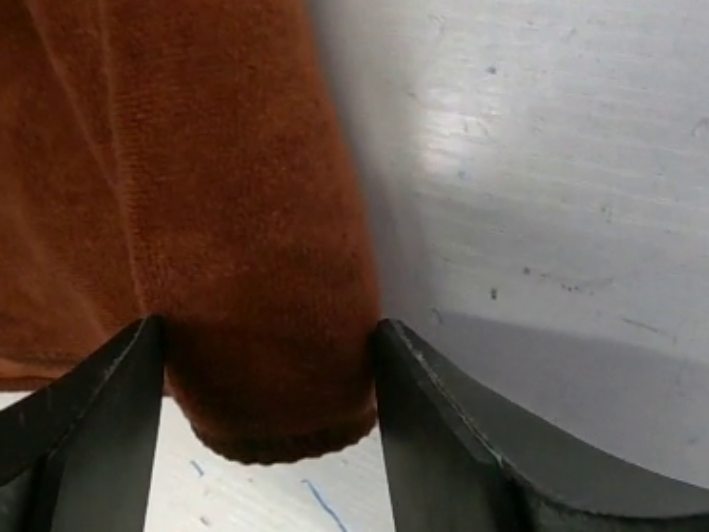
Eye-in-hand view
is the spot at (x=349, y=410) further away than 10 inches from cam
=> no
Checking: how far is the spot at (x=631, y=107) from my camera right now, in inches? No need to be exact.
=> 5
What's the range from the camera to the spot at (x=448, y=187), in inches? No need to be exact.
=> 6
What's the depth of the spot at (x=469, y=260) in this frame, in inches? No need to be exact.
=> 6
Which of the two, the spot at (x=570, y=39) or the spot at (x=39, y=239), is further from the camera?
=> spot at (x=39, y=239)
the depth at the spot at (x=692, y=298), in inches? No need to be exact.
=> 5
